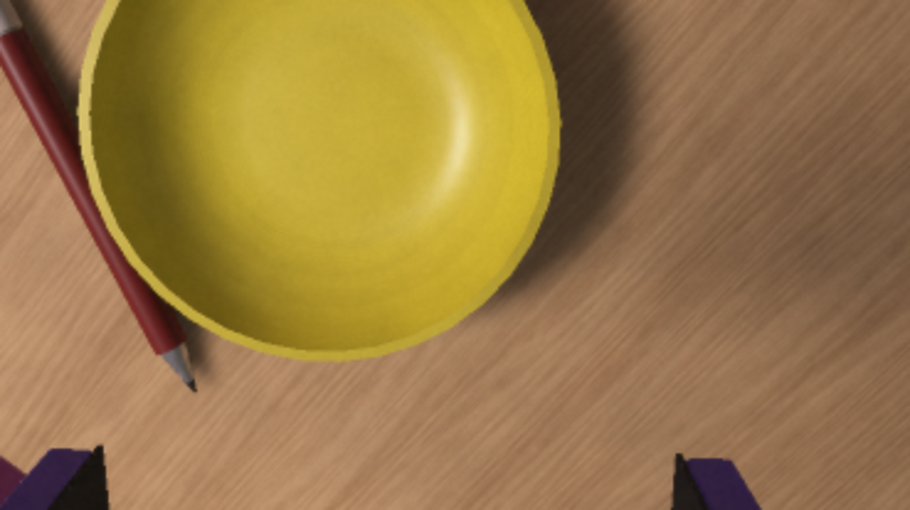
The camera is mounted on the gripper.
How far is the bowl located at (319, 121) from where the fingertips are in cm? 13.5 cm
How far is point (753, 6) from where the fingertips are in cm? 17.3 cm
How far is the pen from where the fingertips are in cm? 15.9 cm
